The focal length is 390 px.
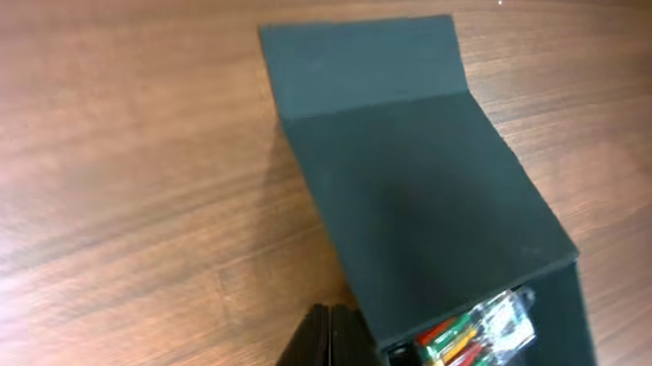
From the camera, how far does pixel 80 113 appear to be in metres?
0.26

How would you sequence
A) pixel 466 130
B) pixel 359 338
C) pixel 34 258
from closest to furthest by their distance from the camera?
pixel 359 338 → pixel 34 258 → pixel 466 130

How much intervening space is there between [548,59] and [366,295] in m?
0.36

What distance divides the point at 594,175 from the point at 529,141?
4.47 inches

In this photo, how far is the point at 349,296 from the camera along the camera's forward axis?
319mm

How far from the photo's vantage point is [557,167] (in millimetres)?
428

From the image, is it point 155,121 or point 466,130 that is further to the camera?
point 466,130

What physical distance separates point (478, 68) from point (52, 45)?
1.195 feet

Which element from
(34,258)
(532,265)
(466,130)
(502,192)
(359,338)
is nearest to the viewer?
(359,338)

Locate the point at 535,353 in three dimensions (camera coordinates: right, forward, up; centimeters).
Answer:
(20.4, 36.6, -16.6)

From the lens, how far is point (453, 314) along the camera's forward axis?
0.853ft

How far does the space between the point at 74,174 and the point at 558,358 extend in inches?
16.47

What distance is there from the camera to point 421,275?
26.7 cm

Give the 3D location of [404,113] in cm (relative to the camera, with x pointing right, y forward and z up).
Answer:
(7.1, 34.7, 6.3)

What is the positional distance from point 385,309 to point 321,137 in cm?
14.0

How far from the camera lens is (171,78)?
279 millimetres

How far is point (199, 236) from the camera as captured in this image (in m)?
0.28

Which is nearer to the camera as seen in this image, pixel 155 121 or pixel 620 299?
pixel 155 121

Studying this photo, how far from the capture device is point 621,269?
46.0cm

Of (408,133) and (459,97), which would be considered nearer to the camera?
(408,133)

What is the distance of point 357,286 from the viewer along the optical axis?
252 millimetres

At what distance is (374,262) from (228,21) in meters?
0.21

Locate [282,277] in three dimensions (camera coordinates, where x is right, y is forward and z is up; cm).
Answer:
(-3.3, 29.9, -7.4)
